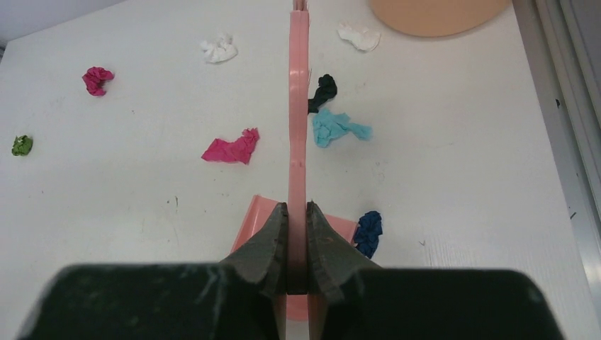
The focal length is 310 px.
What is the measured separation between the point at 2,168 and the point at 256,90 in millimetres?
591

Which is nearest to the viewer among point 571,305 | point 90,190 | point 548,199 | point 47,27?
point 571,305

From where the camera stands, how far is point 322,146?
40.7 cm

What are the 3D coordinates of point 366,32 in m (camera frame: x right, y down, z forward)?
(0.098, -0.203, 0.437)

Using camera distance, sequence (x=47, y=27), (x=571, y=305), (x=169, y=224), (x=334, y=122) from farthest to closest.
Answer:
(x=47, y=27), (x=169, y=224), (x=334, y=122), (x=571, y=305)

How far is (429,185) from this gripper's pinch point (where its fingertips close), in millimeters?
253

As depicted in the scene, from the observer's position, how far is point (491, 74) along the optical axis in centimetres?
36.5

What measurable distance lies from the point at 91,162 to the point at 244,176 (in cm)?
32.5

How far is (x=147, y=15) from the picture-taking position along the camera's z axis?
620 mm

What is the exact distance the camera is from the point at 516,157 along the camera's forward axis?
0.330m

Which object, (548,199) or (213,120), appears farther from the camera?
(213,120)

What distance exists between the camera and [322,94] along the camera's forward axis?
0.421 meters

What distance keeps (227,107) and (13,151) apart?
491 mm

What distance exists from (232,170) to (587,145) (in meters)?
0.427

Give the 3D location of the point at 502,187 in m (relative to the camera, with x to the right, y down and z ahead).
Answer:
(0.221, 0.016, 0.326)

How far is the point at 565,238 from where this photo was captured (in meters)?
0.296

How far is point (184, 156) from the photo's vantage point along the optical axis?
0.483m

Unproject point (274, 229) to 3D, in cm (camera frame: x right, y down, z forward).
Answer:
(-0.8, 1.9, 10.3)

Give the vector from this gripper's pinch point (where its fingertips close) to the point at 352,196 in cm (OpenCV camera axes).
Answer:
(6.7, 1.2, 22.8)

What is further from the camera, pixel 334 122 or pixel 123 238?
pixel 123 238

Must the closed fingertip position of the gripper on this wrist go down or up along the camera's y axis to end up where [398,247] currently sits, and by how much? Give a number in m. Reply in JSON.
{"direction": "down", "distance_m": 0.068}

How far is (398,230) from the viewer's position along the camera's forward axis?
1.142 ft

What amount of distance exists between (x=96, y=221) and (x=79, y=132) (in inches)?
7.86

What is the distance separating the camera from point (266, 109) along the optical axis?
1.501ft

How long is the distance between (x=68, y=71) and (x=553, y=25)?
34.12 inches

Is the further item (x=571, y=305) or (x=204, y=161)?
(x=204, y=161)

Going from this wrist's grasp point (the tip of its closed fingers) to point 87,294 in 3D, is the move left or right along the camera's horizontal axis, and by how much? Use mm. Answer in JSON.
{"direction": "left", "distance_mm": 20}
